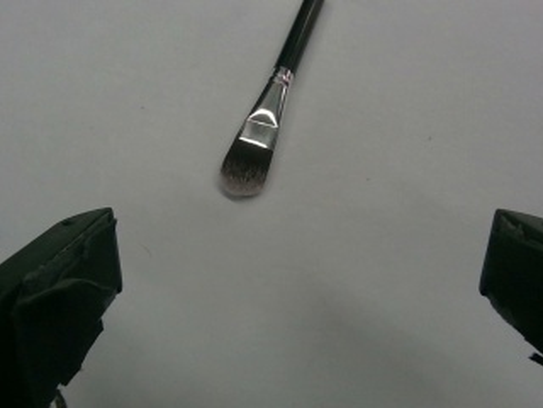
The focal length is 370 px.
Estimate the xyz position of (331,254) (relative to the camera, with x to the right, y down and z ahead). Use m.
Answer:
(0.025, 0.021, 0.155)

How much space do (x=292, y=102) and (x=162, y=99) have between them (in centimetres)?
6.8

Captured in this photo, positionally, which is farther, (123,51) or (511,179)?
(123,51)

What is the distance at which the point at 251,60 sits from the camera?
20.2 centimetres

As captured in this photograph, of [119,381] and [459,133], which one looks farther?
[459,133]

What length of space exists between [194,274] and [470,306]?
0.110m

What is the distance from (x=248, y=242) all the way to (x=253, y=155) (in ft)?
0.130

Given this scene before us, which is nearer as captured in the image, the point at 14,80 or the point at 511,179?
the point at 511,179

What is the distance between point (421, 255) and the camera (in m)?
0.154

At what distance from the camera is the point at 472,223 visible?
16.0 centimetres

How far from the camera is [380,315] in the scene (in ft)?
0.473

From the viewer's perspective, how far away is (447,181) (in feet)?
0.553

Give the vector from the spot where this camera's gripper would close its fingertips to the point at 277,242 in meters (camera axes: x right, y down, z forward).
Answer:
(-0.004, 0.010, 0.044)

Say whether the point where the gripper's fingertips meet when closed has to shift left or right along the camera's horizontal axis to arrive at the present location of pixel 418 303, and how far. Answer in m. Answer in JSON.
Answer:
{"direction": "right", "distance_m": 0.051}

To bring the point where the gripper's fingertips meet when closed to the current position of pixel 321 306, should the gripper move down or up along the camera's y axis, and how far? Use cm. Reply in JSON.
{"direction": "down", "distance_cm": 3.4}

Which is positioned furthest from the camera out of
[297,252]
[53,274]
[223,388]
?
[297,252]

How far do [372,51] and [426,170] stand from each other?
7.7 centimetres

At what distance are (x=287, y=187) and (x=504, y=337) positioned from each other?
103 mm

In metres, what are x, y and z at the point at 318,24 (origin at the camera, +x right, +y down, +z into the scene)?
(0.027, -0.103, 0.213)

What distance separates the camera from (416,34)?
208 millimetres

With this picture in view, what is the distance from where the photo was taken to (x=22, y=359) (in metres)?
0.058

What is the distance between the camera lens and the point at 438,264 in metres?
0.152

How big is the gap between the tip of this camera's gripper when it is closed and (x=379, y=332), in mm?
62

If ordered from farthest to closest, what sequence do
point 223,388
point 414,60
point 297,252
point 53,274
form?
point 414,60 > point 297,252 > point 223,388 > point 53,274

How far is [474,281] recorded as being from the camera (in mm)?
149

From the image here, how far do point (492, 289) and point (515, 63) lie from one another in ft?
0.548

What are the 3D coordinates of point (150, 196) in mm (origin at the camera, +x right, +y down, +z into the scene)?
(-55, -3, 167)
